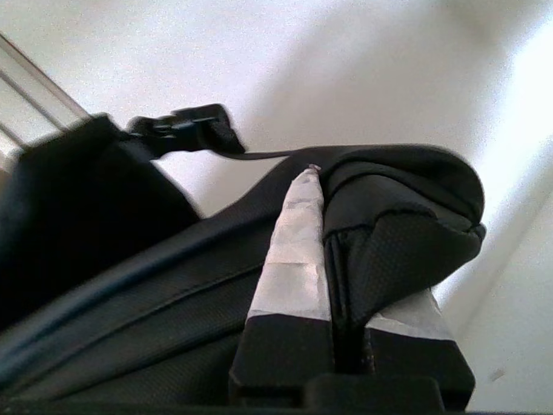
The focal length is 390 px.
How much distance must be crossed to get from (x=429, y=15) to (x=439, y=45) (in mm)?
47

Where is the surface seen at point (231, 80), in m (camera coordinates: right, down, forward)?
(-0.056, -0.160, 0.498)

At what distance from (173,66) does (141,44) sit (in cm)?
4.6

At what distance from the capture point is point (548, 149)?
55.5cm

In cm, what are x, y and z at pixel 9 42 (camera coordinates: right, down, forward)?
(-30.4, -18.8, 45.9)

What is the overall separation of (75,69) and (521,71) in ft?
2.005

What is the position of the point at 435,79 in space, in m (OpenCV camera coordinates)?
(0.226, -0.181, 0.544)

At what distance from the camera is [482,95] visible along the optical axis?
55.2 cm

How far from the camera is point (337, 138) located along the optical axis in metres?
0.513

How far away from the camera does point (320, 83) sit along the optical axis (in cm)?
51.8

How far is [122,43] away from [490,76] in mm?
505

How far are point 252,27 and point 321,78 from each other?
0.363ft

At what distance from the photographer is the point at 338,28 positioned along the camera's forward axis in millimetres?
533

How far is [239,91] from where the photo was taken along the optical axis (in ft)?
1.634

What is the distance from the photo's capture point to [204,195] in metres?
0.473

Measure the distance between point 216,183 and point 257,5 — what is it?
0.246 metres

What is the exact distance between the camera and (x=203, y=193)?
0.473 meters

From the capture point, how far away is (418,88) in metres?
0.539
